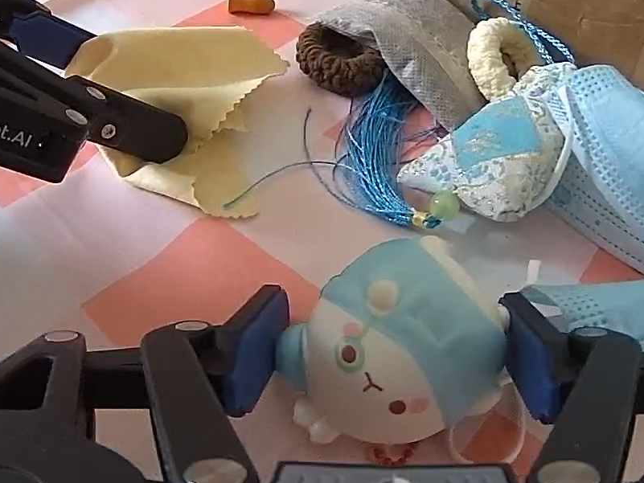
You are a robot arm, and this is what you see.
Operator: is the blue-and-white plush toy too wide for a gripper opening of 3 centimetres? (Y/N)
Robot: Y
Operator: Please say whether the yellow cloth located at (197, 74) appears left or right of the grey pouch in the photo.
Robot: left
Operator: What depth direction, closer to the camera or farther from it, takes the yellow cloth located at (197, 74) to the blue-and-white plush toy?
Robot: closer
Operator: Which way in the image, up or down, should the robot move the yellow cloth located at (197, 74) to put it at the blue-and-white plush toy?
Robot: down
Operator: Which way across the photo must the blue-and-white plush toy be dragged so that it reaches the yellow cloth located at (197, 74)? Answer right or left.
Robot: left
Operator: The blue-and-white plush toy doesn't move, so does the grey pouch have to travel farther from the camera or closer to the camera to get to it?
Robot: closer
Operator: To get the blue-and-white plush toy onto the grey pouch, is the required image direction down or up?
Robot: up
